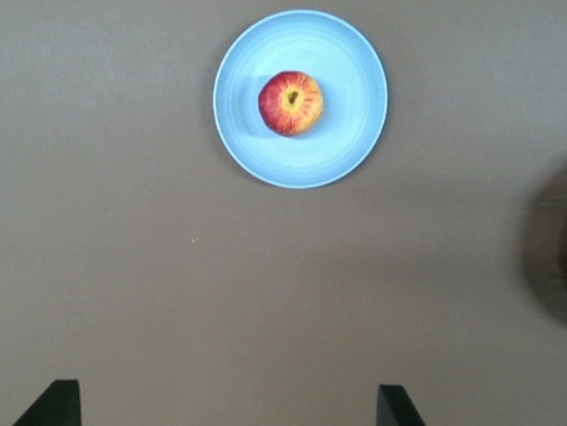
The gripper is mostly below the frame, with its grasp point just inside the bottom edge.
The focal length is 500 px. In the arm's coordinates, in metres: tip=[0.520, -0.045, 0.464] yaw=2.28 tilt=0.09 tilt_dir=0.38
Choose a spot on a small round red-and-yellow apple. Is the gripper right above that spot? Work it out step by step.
Small round red-and-yellow apple: pixel (289, 100)
Spot straight below the gripper: (263, 208)
Gap right in the picture ≈ 0.033 m
Gap up in the picture ≈ 0.126 m
Picture right, in the arm's axes = (cos(yaw), sin(yaw)) = (cos(2.28), sin(2.28)) = (-0.651, 0.759)
Picture up, in the arm's axes = (-sin(yaw), cos(yaw)) = (-0.759, -0.651)
Move = gap right × picture right + gap up × picture up = 0.033 × (-0.651, 0.759) + 0.126 × (-0.759, -0.651) = (-0.117, -0.057) m
New position = tip + move = (0.520, -0.045) + (-0.117, -0.057) = (0.403, -0.102) m
Distance to move = √((-0.117)² + (-0.057)²) = 0.130 m
Lined up (within 0.02 m)? 0.130 ≥ 0.02, so no
